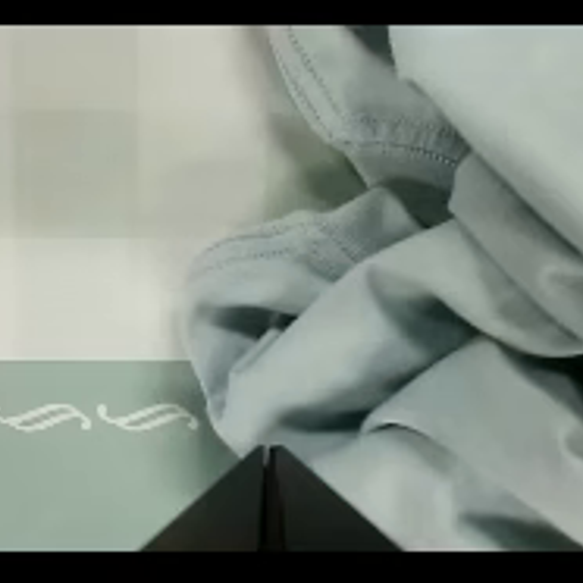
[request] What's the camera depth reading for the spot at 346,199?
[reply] ~9.6 in.
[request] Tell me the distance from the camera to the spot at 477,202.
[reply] ~7.3 in.
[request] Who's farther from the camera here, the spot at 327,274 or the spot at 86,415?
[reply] The spot at 86,415.
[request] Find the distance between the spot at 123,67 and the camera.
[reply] ~9.2 in.
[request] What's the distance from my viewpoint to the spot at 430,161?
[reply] ~8.1 in.
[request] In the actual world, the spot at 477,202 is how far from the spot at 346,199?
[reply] ~2.6 in.
